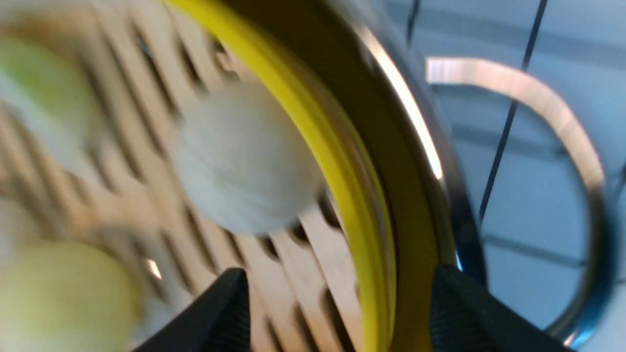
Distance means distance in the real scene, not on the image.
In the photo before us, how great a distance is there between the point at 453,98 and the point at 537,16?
4.0 cm

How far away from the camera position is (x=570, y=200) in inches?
6.52

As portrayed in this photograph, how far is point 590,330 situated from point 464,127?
9.3cm

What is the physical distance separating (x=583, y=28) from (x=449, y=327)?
118mm

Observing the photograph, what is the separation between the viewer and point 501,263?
17.6 centimetres

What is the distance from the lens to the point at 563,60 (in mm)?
156

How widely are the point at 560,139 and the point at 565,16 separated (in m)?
0.043

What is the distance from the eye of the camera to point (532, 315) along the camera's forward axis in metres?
0.177

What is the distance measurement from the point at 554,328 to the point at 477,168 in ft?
0.231

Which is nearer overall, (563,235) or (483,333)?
(483,333)

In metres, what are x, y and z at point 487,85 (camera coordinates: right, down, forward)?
(0.062, -0.037, 0.167)

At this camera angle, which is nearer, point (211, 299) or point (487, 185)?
point (211, 299)

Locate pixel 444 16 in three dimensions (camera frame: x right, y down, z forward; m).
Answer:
(0.046, -0.063, 0.167)

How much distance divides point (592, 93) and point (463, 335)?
11.0 centimetres

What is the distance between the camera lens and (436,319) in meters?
0.112

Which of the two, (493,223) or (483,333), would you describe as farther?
(493,223)

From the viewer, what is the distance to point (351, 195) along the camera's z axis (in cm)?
10.4

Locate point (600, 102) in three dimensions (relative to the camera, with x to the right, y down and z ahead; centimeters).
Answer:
(9.7, -2.8, 15.6)

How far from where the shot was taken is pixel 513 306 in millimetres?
178

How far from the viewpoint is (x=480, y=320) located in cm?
8.6

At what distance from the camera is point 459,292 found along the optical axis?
0.321ft
